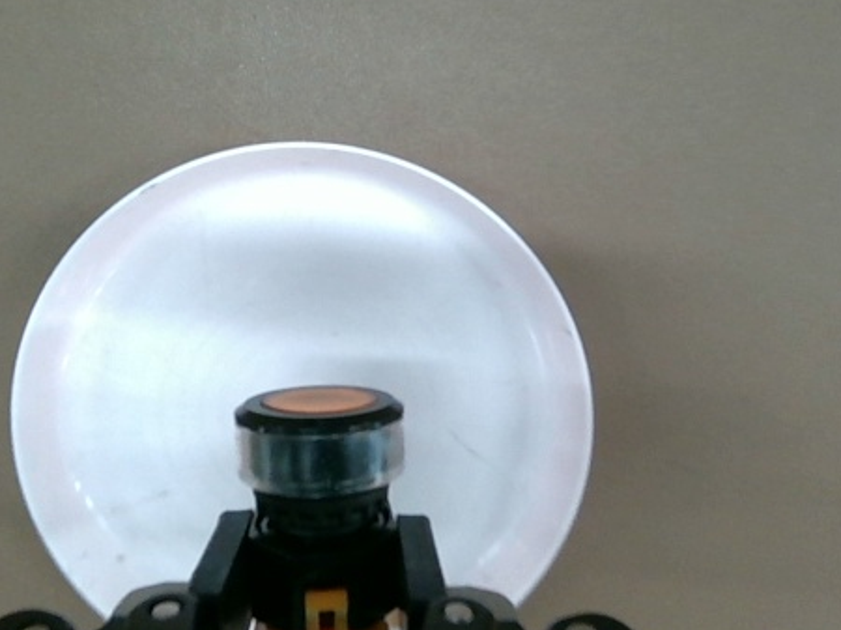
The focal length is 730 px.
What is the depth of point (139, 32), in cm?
22.5
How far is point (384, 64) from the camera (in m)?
0.228
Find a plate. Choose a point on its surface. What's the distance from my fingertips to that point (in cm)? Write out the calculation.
Where the fingertips would meet: at (330, 559), depth ≈ 16.4 cm
Plate: at (268, 266), depth ≈ 23.2 cm
Forward = object depth − fingertip depth = 23.2 − 16.4 = 6.8 cm
Right of the fingertips ≈ -2.5 cm
Down from the fingertips ≈ -6.9 cm
Straight-line distance = √(forward² + right² + down²) = √(6.8² + (-2.5)² + (-6.9)²) = 10.0 cm
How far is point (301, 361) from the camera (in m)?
0.240
